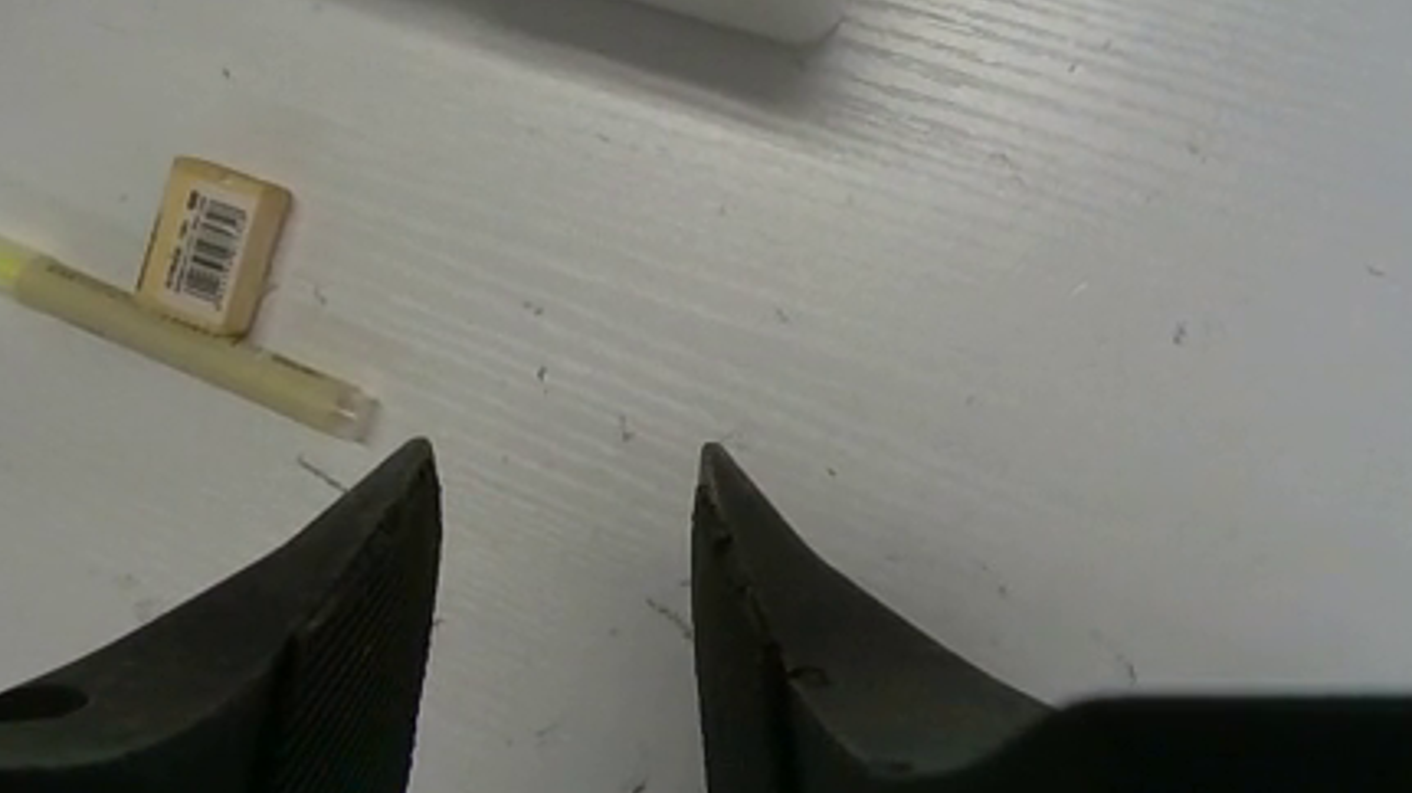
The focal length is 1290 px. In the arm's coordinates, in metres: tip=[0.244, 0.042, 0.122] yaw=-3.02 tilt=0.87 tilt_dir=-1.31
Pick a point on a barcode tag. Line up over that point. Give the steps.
Barcode tag: pixel (211, 231)
Spot straight below the gripper: (679, 394)
Gap right in the picture ≈ -0.095 m
Gap up in the picture ≈ 0.034 m
Picture right, in the arm's axes = (cos(yaw), sin(yaw)) = (cos(-3.02), sin(-3.02)) = (-0.993, -0.121)
Picture up, in the arm's axes = (-sin(yaw), cos(yaw)) = (0.121, -0.993)
Move = gap right · picture right + gap up · picture up = -0.095 · (-0.993, -0.121) + 0.034 · (0.121, -0.993) = (0.098, -0.022) m
Goal = tip + move = (0.244, 0.042) + (0.098, -0.022) = (0.342, 0.020) m
Distance to move = √(0.098² + (-0.022)²) = 0.100 m
Lined up to begin with (within 0.02 m)? 0.100 ≥ 0.02, so no
